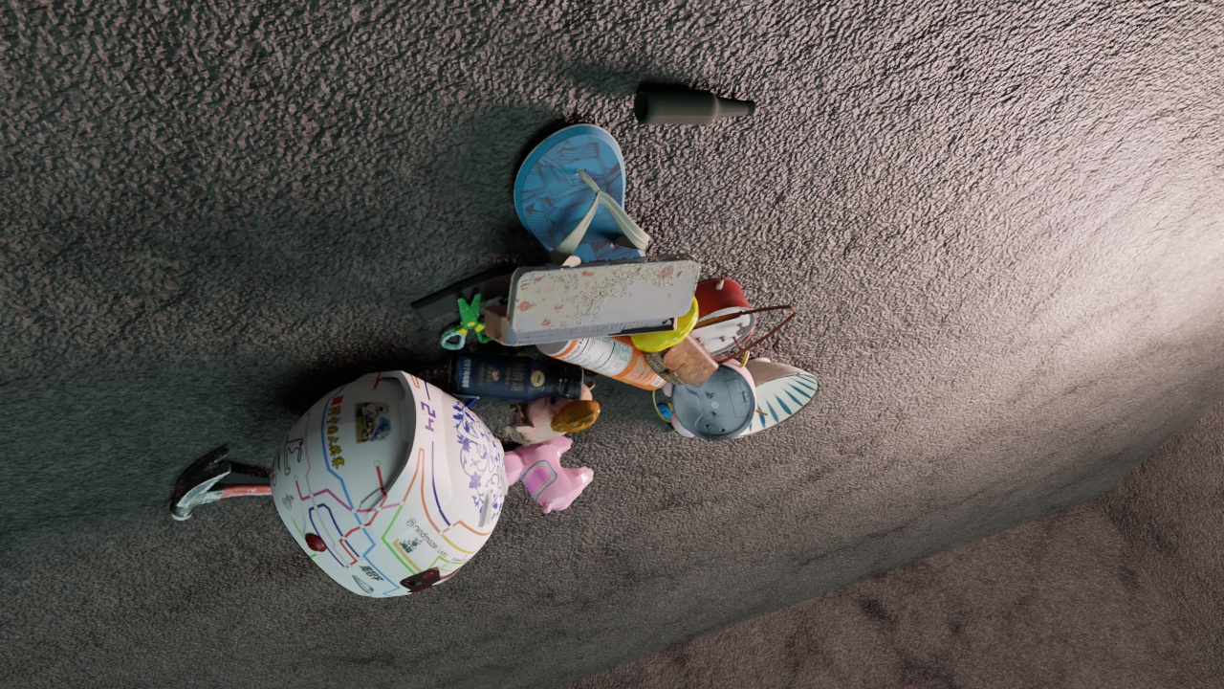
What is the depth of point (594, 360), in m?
1.076
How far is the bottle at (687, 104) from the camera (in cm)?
82.4
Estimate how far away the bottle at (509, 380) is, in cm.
105.6
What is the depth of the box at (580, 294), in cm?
94.5
